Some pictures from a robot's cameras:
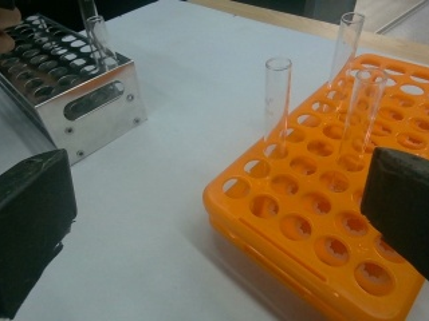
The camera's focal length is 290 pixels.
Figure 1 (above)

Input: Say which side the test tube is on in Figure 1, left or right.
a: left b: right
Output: b
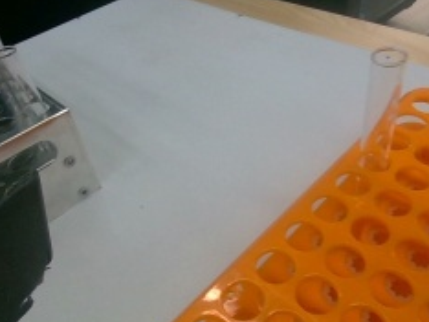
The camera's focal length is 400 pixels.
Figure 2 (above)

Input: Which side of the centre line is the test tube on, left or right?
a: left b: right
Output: b
